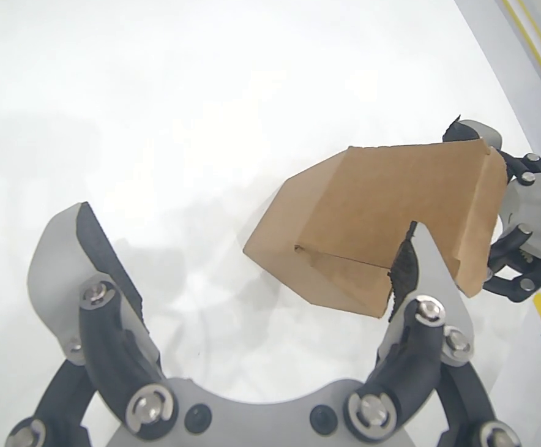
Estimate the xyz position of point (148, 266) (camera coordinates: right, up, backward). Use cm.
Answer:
(-8.5, -3.0, -20.2)

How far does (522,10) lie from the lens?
206.4cm

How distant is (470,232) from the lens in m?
0.125

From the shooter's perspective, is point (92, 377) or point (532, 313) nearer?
point (92, 377)

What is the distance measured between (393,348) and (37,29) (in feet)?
0.924

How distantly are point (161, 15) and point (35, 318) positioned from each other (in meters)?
0.245

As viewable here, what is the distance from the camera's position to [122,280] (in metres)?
0.088

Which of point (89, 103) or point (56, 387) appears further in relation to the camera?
point (89, 103)

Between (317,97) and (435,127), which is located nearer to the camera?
(317,97)

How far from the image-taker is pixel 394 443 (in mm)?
55

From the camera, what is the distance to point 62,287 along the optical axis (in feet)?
0.237

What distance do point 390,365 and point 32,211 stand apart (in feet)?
0.689

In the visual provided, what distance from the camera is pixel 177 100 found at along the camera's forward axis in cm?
22.7

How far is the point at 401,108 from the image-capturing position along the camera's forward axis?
0.352 meters

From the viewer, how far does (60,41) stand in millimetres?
193

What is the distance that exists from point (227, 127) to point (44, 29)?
0.484 feet

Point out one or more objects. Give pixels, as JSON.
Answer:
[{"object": "brown carton", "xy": [379, 202]}]

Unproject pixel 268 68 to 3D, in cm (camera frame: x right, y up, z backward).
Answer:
(-0.2, 14.7, -27.1)
